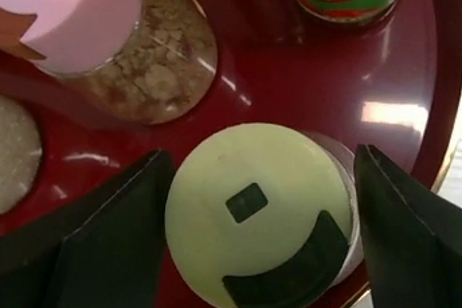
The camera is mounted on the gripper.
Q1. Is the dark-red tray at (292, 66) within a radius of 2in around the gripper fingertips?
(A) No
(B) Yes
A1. A

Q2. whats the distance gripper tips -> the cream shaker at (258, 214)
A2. 1.0in

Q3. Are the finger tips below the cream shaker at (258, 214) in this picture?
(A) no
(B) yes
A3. A

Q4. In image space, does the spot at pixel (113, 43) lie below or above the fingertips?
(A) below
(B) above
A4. B

